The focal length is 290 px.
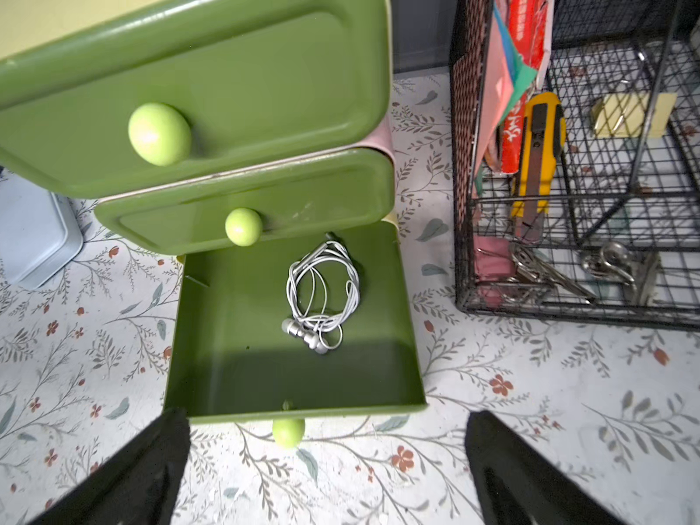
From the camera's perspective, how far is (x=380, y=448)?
0.233 m

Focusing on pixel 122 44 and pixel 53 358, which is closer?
pixel 122 44

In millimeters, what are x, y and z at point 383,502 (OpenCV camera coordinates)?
(23, 163, 219)

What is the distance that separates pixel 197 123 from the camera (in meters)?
0.122

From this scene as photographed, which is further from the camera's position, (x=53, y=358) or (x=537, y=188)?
(x=53, y=358)

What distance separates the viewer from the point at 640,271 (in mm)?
241

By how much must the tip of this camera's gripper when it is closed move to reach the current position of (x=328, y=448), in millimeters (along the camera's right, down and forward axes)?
(-12, 90, 142)

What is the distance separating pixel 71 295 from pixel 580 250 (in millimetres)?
549

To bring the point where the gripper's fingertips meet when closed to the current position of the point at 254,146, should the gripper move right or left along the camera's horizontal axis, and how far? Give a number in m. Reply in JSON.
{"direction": "left", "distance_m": 0.040}

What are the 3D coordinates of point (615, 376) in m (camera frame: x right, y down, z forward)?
(0.190, 0.076, 0.227)

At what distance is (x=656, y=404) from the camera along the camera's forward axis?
217 millimetres

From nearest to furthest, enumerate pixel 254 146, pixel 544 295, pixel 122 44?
pixel 122 44, pixel 254 146, pixel 544 295

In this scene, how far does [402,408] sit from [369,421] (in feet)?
0.254

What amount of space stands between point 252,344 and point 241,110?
0.207 meters

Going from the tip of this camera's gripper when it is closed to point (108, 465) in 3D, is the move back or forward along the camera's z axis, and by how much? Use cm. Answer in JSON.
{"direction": "back", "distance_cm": 3.5}

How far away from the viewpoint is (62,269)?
36.3 cm

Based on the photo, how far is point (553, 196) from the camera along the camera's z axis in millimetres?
202

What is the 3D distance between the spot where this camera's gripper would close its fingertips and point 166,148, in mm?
118

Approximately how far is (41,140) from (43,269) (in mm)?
338

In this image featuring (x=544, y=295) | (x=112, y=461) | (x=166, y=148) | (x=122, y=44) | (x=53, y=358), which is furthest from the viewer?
(x=53, y=358)

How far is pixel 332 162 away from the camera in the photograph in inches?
6.01

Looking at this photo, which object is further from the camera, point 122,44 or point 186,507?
point 186,507

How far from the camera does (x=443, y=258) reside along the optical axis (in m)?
0.282

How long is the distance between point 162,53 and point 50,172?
0.336 ft

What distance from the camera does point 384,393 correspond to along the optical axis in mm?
240

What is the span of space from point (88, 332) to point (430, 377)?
14.81 inches

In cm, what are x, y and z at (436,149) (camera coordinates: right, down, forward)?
(9.4, -11.6, 32.8)
